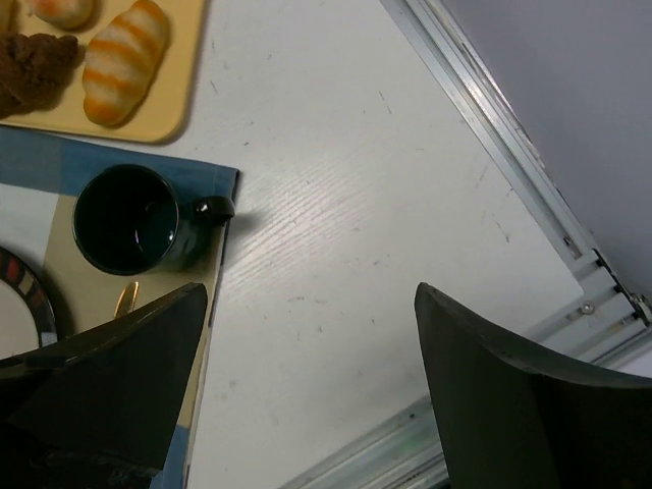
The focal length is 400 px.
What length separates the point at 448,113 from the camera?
38.8 cm

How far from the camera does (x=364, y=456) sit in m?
0.374

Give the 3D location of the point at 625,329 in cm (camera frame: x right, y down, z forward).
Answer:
(27.8, 7.3, 36.7)

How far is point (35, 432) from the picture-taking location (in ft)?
0.199

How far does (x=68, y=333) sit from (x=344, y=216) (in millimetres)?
298

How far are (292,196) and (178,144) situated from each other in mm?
129

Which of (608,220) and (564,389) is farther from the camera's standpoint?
(608,220)

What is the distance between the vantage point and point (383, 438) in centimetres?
37.4

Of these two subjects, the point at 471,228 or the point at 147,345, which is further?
the point at 471,228

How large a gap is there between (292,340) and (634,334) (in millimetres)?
318

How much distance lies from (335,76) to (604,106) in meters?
0.233

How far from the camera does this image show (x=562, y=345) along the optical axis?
1.212 feet

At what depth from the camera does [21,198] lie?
40.4 centimetres

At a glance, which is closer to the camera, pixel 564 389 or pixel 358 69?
pixel 564 389

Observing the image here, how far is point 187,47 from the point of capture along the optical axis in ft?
1.325

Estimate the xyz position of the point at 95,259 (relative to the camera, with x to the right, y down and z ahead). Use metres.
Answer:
(-0.184, 0.007, 0.315)

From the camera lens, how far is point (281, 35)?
40.3cm

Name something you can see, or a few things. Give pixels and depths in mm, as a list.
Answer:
- dark mug [131,220]: 381 mm
